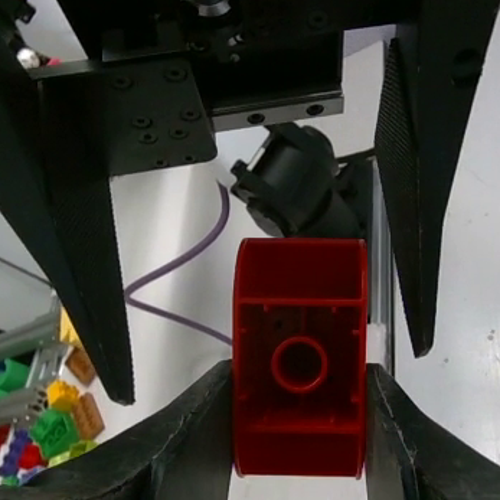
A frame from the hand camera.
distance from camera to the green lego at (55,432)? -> 27.2 in
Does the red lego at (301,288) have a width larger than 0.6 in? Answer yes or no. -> yes
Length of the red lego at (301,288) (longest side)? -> 2.3 in
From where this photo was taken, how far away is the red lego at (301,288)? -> 5.5 in
